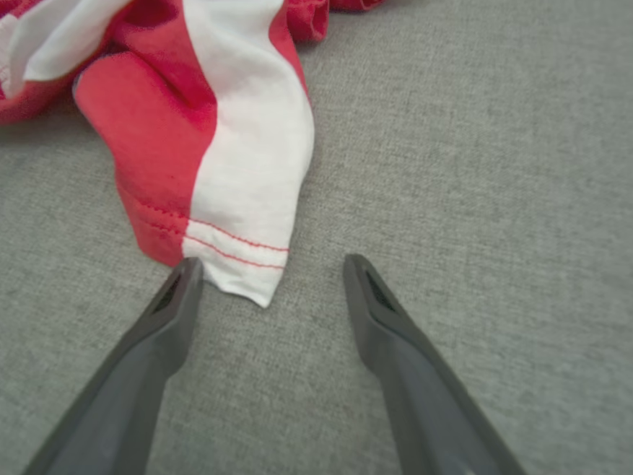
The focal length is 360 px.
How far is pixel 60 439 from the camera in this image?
52mm

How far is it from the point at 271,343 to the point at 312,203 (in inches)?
1.80

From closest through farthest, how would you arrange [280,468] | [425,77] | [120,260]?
[280,468]
[120,260]
[425,77]

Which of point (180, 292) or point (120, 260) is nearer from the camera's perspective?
point (180, 292)

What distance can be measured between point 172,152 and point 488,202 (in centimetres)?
9.6

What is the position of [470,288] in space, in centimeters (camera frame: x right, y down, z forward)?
(4.1, 1.4, 10.3)

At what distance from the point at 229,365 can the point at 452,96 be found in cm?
12.2

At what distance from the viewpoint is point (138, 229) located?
0.339ft

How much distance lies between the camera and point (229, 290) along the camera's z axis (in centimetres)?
10.1

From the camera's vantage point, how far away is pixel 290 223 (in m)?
0.10

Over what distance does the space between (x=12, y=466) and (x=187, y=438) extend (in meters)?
0.05

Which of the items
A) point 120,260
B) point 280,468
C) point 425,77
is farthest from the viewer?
point 425,77

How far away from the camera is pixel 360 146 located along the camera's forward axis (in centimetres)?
12.7

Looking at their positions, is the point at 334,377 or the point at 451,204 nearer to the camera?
the point at 334,377

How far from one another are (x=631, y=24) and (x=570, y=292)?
0.458 feet

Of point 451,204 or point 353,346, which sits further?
point 451,204

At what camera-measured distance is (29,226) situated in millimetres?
113

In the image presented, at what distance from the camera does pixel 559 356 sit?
0.10 meters

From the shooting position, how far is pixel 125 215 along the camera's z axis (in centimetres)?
11.4

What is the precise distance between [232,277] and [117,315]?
1.45 inches

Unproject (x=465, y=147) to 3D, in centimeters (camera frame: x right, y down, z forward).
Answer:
(4.9, -3.0, 12.7)

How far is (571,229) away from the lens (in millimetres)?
112

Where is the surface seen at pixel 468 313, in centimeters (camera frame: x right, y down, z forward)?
(3.9, 2.0, 10.0)
